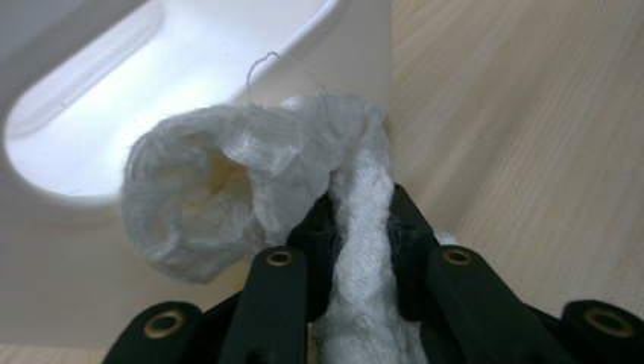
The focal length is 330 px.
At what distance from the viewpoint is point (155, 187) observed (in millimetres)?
82

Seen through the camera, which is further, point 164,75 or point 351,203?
point 164,75

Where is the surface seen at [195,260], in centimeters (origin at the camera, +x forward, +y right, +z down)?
(8.9, -3.4, 2.1)

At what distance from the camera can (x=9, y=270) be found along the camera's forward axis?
183mm

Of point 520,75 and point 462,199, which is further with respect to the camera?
point 520,75

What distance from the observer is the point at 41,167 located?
0.721ft

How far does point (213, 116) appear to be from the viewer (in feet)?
0.26

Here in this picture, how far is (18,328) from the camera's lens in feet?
0.53

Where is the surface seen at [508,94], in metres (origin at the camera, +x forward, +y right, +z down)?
(0.168, 0.095, -0.045)

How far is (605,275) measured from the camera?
0.12 m

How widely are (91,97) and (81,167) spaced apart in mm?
69

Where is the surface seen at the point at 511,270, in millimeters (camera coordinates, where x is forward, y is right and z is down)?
(126, 72, 34)

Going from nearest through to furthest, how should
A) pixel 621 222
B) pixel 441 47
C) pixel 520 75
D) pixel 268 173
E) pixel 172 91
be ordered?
pixel 268 173 < pixel 621 222 < pixel 520 75 < pixel 441 47 < pixel 172 91

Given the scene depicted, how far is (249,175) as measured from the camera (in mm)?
82

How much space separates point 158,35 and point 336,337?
11.36 inches

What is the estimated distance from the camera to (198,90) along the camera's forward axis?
0.726 ft

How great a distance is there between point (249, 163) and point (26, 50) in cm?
25.6

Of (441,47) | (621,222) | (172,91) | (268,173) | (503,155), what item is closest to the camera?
(268,173)

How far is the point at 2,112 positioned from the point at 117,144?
0.10 metres

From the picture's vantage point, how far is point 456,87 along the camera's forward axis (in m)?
0.18

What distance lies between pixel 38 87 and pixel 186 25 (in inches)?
4.59

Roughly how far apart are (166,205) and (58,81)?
24.0 centimetres

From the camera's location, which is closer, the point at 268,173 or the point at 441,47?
the point at 268,173
